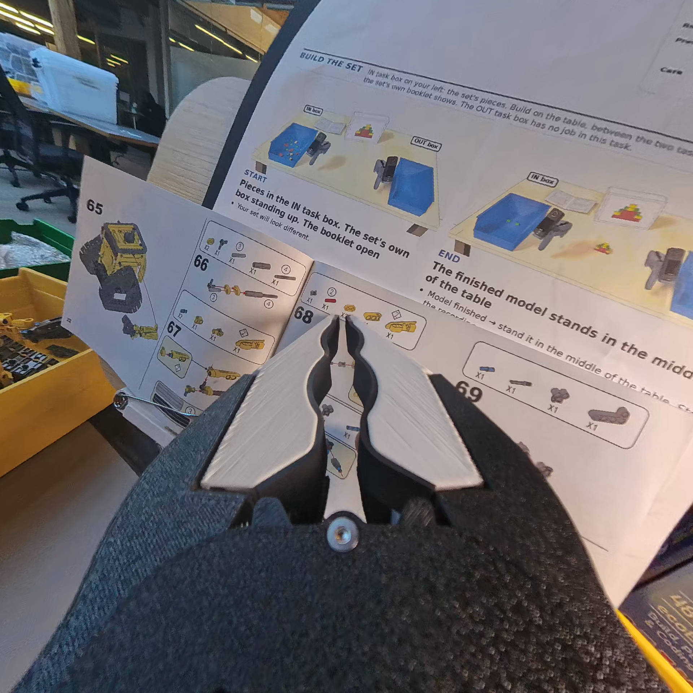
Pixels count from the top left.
The large printed sheet at (450, 169) lies at roughly 6 inches from the camera.
From the viewpoint of this photo, the spot at (207, 449) is 3 inches away.
The camera depth at the open instruction booklet at (180, 300) is 7 inches.
The spot at (413, 347) sits 6 inches from the camera.
Relative to the camera, the spot at (462, 95) sits at a depth of 6 inches.
In camera coordinates, the spot at (342, 264) has a depth of 6 inches.
From the look of it, the spot at (334, 86) is 7 inches from the camera.
The range from the camera to the spot at (215, 351) is 7 inches.
